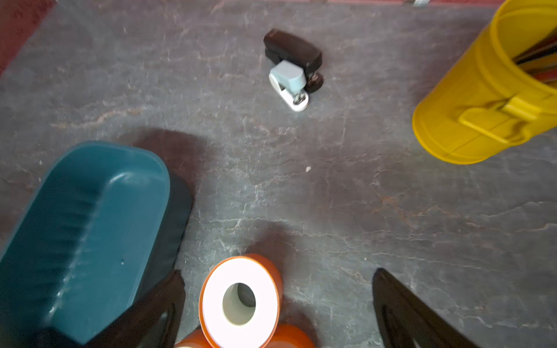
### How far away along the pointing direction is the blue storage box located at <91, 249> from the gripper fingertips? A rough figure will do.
around 12 cm

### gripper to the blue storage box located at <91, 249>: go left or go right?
left

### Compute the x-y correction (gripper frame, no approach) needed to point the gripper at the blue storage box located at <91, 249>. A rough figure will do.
left 24 cm / down 11 cm

